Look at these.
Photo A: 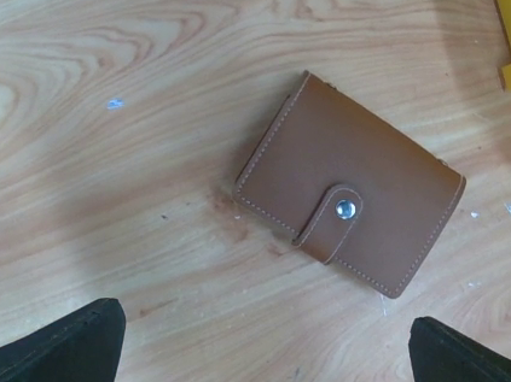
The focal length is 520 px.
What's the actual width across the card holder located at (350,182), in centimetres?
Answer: Roughly 10.5 cm
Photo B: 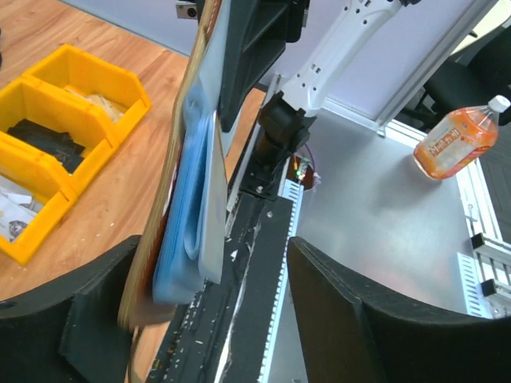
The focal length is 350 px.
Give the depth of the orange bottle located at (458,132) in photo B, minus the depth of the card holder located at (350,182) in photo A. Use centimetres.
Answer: 44.7 cm
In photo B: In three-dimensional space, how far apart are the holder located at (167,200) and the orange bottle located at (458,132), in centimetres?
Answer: Roughly 80.2 cm
